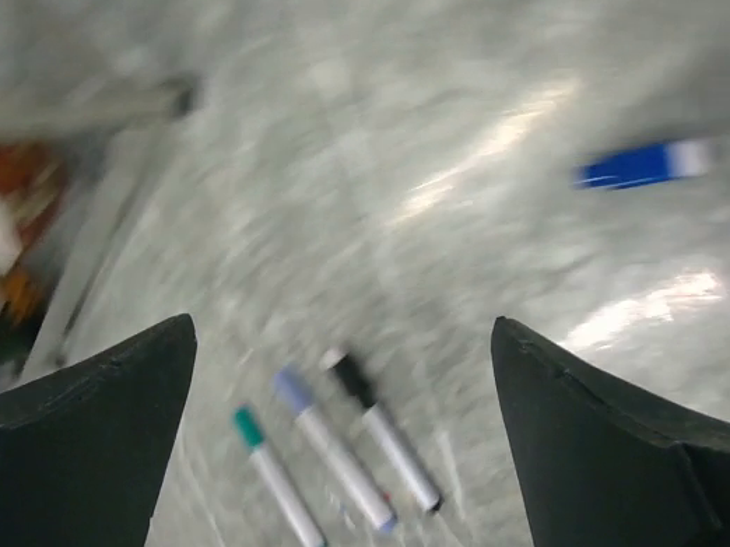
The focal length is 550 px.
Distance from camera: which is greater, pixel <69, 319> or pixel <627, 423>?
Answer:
Pixel <69, 319>.
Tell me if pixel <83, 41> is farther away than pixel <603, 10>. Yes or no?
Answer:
Yes.
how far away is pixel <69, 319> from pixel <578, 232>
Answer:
46.1 centimetres.
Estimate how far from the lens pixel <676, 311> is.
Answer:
21.1 centimetres.
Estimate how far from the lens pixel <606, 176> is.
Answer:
20.0 centimetres.
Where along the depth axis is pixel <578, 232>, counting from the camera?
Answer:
22.3 centimetres.
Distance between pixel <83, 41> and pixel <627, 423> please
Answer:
41.0 centimetres.
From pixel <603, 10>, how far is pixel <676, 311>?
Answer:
11.5 centimetres.
